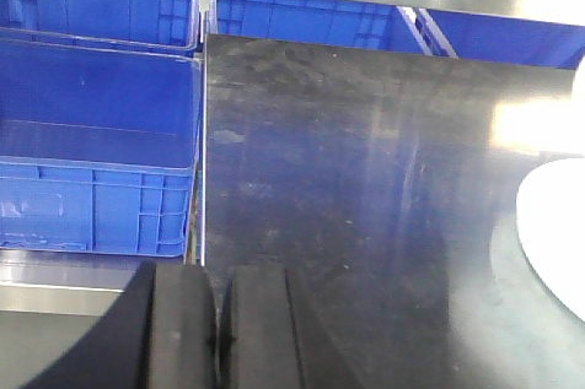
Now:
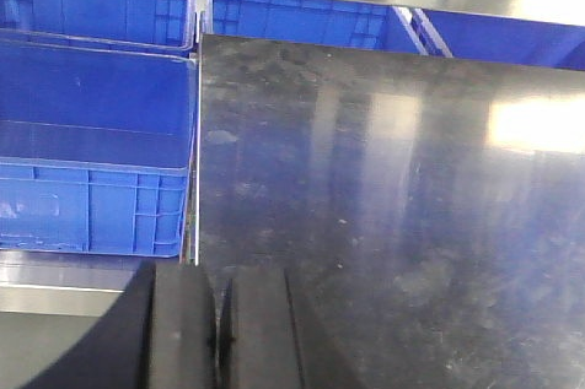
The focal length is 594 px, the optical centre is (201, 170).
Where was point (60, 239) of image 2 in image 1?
[64, 239]
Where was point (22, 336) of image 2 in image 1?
[26, 336]
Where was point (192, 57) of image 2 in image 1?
[196, 56]
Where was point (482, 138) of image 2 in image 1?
[488, 138]
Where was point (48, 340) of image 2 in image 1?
[51, 339]
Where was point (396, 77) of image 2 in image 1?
[401, 78]
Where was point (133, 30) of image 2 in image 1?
[137, 29]
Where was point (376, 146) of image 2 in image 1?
[382, 147]
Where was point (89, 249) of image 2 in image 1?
[93, 249]
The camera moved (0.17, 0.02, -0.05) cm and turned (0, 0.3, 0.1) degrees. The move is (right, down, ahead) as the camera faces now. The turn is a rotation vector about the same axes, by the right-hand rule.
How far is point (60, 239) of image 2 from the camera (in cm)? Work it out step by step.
Match in image 1: (64, 239)
Lens distortion: small
Without the rotation = (64, 239) rotated by (0, -0.3, -0.1) degrees = (61, 239)
Parallax in x = 61 - 60 = 1 px, too small to triangulate
Depth: about 87.3 cm
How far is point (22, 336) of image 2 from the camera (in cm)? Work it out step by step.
Match in image 1: (26, 336)
Lens distortion: small
Without the rotation = (26, 336) rotated by (0, -0.3, -0.1) degrees = (23, 337)
Parallax in x = 23 - 22 = 1 px, too small to triangulate
Depth: about 127.5 cm
